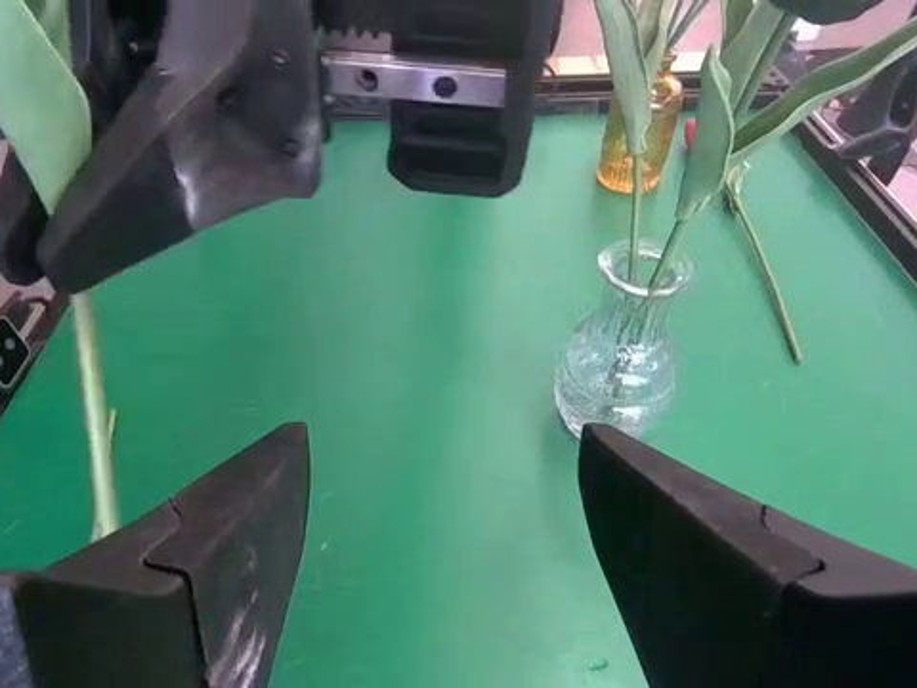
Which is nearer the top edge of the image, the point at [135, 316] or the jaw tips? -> The point at [135, 316]
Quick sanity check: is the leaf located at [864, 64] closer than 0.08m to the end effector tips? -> No
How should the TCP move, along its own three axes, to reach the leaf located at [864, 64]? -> Right: 0.141m / up: 0.072m / forward: 0.120m
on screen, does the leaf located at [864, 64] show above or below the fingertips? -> Above
